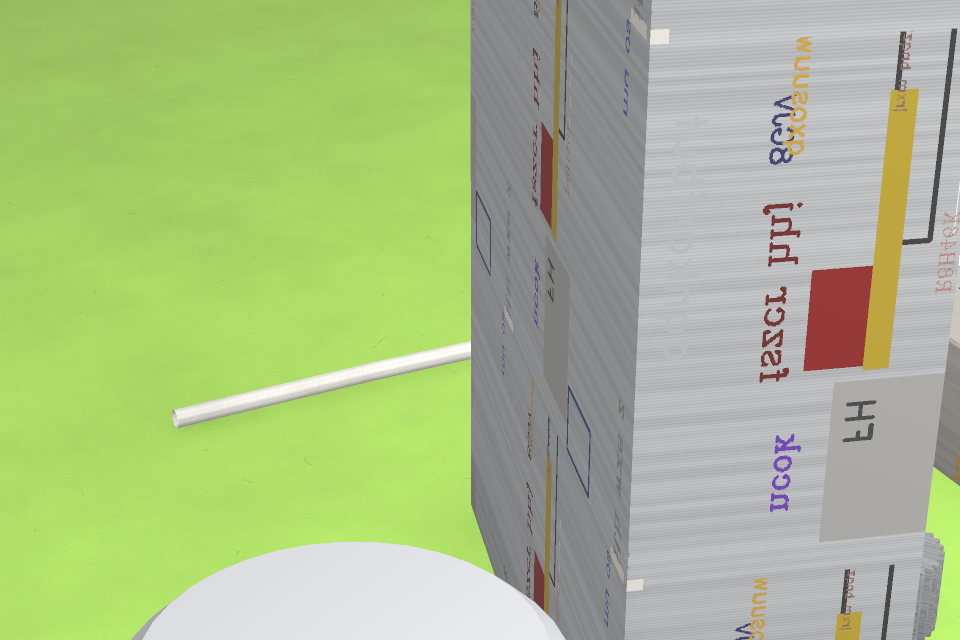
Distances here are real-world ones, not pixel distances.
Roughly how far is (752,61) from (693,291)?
4.3 cm

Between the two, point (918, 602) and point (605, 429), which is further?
point (918, 602)

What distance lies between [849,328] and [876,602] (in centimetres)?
6.2

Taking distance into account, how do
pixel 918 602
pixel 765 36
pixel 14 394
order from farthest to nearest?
pixel 14 394
pixel 918 602
pixel 765 36

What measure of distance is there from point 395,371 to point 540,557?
0.18 metres

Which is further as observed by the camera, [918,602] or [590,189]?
[918,602]

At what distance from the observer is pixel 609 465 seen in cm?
36.8

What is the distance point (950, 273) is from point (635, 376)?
60 millimetres

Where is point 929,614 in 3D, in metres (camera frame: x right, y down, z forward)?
(0.115, 0.076, 0.489)

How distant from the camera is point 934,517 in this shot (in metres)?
0.54

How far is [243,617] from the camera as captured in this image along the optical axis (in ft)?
1.02

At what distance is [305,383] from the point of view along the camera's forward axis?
0.60 m

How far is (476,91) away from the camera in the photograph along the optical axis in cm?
48.3

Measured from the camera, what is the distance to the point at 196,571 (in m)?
0.52

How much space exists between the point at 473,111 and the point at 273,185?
286 mm

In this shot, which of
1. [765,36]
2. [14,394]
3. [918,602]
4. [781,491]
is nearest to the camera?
[765,36]

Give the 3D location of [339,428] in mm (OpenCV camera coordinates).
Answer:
(-43, 34, 589)

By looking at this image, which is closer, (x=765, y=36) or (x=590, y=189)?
(x=765, y=36)

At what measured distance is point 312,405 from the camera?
23.70 inches

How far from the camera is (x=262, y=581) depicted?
12.62 inches

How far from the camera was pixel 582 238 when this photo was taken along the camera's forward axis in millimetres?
376

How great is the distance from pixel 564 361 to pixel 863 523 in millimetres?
73

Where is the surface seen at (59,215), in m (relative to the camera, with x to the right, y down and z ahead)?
(-0.163, -0.040, 0.737)
